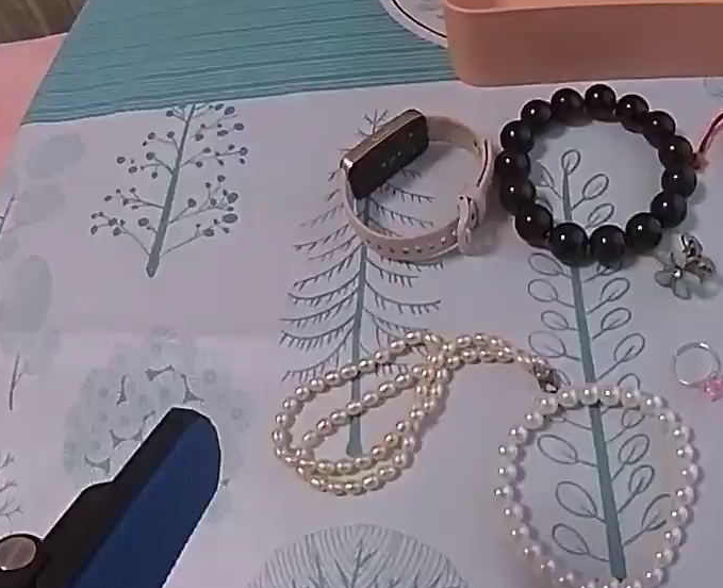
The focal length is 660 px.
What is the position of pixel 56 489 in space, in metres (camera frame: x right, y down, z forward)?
(-0.132, 0.084, 0.250)

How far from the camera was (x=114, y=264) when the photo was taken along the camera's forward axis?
300 millimetres

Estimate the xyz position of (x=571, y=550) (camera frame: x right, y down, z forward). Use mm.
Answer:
(65, 86, 197)

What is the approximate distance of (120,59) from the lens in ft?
1.264

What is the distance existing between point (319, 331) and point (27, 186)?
8.41 inches

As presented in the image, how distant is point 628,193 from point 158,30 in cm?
31.0

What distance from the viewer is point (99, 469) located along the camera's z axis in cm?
25.0

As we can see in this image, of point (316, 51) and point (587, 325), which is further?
point (316, 51)

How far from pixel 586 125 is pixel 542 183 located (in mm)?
41

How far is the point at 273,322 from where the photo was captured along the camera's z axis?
10.43 inches

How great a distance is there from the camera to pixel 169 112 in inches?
13.61

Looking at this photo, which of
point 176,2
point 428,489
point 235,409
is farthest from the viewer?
point 176,2

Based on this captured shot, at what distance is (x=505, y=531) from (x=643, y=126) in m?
0.180

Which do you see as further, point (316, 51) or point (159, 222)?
point (316, 51)

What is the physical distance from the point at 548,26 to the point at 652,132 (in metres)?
0.067

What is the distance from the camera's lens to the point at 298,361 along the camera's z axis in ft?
0.833

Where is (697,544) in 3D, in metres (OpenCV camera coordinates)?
(0.106, 0.087, 0.186)

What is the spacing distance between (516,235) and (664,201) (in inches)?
2.43

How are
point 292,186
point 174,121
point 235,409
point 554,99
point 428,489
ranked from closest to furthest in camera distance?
point 428,489
point 235,409
point 554,99
point 292,186
point 174,121

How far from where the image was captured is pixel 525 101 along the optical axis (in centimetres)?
29.4

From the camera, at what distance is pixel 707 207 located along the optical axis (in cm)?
24.4

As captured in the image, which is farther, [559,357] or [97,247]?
[97,247]

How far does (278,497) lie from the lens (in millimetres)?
230
